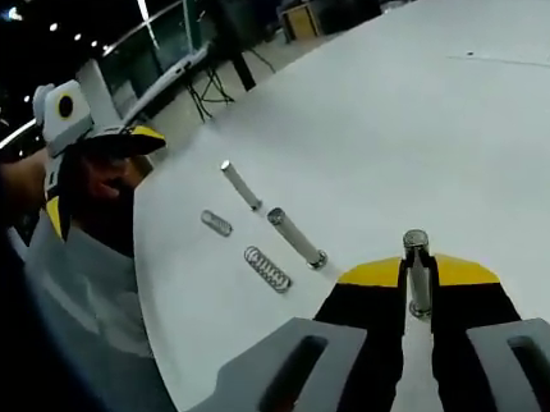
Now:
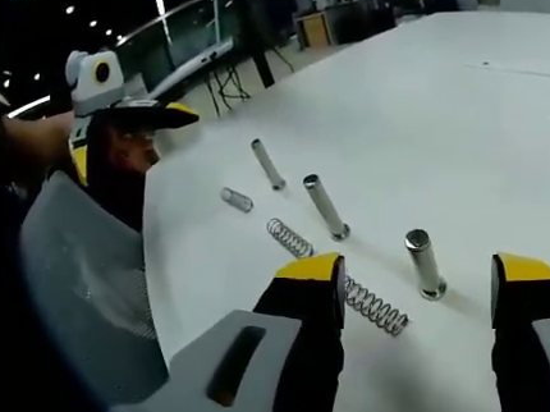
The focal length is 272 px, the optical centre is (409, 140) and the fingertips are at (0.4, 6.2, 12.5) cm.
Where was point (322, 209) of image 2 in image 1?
[293, 241]
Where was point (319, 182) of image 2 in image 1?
[284, 215]
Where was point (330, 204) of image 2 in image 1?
[300, 234]
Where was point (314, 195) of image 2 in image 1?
[281, 229]
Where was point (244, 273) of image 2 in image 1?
[229, 304]
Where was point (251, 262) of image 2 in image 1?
[236, 291]
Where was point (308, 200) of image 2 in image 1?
[278, 233]
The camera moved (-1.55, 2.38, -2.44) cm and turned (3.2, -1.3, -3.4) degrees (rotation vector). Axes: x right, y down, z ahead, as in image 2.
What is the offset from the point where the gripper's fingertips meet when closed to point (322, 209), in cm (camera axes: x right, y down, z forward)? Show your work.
In image 1: (293, 241)
Lens distortion: too large to triangulate
Depth ≈ 18.0 cm
Right of the camera ≈ -6.1 cm
Down from the camera ≈ 4.9 cm
From the fingertips = (right, down, depth) - fingertips = (-6.1, 4.9, 18.0) - (0.4, 6.2, 12.5) = (-6.5, -1.3, 5.5) cm
Is that point where the fingertips would close? no
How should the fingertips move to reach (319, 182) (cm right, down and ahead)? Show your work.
In image 1: (284, 215)
Lens distortion: too large to triangulate
Depth ≈ 17.1 cm
Right of the camera ≈ -5.9 cm
Down from the camera ≈ 2.8 cm
From the fingertips = (right, down, depth) - fingertips = (-5.9, 2.8, 17.1) - (0.4, 6.2, 12.5) = (-6.3, -3.4, 4.6) cm
Is that point where the fingertips would close? no
